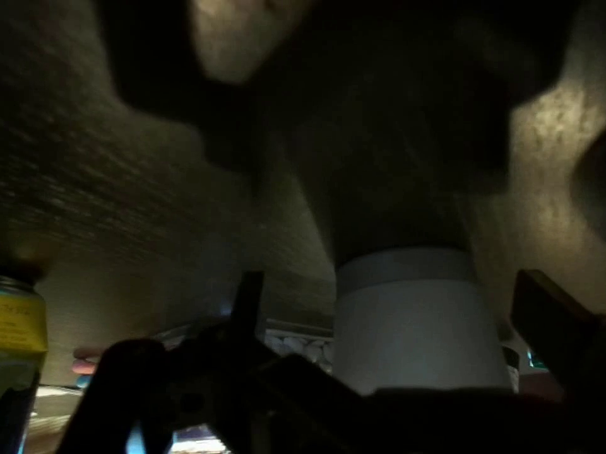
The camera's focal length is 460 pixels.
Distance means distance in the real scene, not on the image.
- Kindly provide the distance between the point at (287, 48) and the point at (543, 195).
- 3.8 inches
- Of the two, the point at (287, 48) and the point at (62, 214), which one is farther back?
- The point at (62, 214)
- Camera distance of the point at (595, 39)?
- 3.4 inches
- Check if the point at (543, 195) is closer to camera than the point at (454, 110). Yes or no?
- No
